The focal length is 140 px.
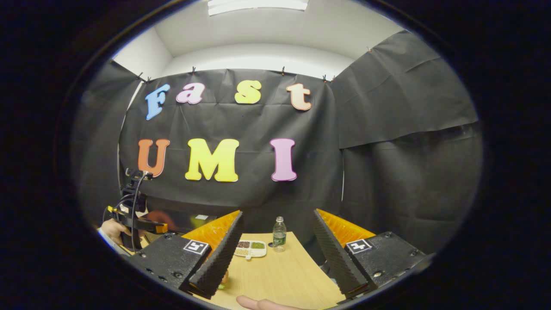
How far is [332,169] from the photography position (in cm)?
95.0

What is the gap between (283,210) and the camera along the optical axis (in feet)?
2.869

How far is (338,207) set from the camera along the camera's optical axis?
2.995ft

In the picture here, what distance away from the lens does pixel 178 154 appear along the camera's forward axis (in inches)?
30.11

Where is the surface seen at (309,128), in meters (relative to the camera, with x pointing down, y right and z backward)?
(-0.243, 0.239, -0.966)

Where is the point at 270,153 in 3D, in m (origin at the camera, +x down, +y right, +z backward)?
(-0.030, -0.038, -0.910)

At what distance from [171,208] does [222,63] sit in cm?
147.0

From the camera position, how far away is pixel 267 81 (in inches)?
39.12

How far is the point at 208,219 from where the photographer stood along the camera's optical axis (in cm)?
51.0

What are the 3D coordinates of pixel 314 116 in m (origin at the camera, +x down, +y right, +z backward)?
(-0.363, 0.291, -0.987)

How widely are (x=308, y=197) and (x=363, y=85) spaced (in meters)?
0.999

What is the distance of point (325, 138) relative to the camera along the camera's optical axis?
0.988 meters

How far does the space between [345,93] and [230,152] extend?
3.312ft

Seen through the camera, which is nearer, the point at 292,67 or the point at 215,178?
the point at 215,178

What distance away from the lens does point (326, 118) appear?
102.0 centimetres

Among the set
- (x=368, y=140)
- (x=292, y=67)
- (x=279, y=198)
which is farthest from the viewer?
(x=292, y=67)

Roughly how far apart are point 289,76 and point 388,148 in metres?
1.032

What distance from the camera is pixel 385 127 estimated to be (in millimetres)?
574

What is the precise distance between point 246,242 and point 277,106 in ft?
3.365

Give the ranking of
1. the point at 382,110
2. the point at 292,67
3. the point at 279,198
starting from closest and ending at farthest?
the point at 382,110
the point at 279,198
the point at 292,67

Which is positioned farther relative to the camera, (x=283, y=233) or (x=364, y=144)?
(x=364, y=144)

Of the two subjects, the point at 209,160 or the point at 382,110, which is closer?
the point at 382,110

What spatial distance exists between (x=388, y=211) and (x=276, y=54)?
184.8 cm
